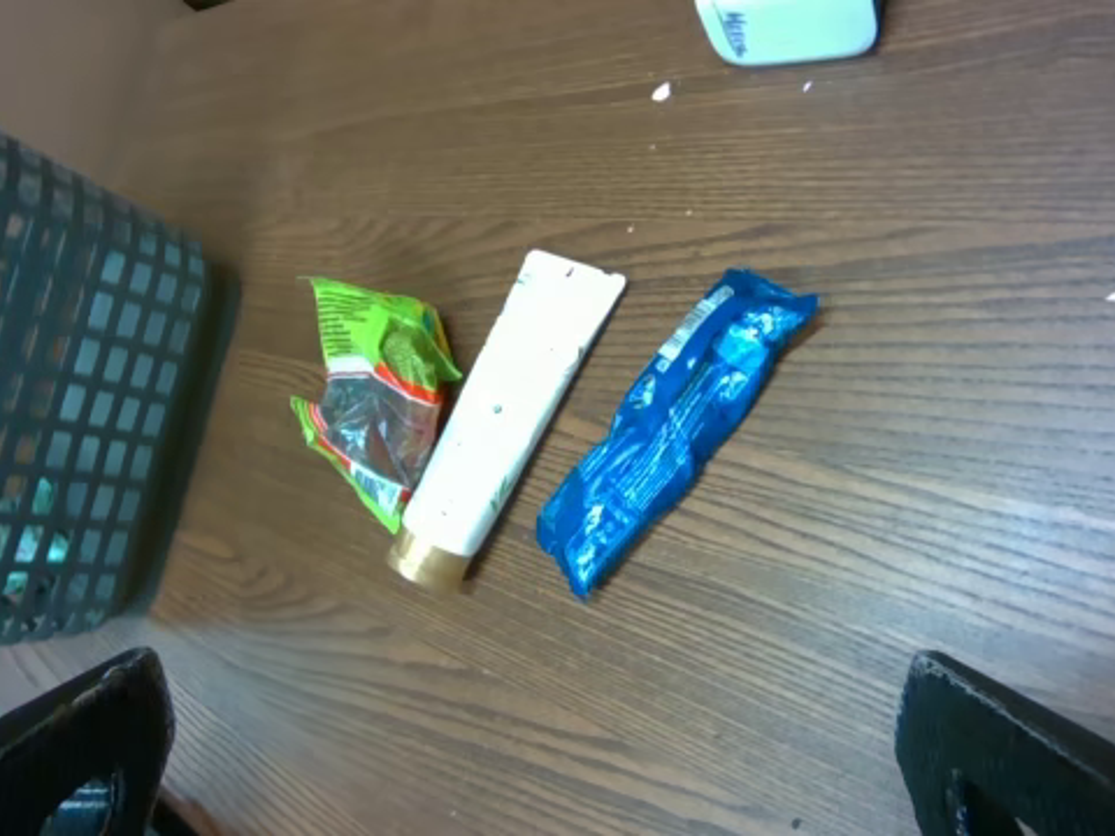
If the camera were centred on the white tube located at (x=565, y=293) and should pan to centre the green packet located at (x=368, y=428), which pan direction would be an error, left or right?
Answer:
right
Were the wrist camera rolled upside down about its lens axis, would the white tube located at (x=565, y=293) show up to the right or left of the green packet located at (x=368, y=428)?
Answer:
left
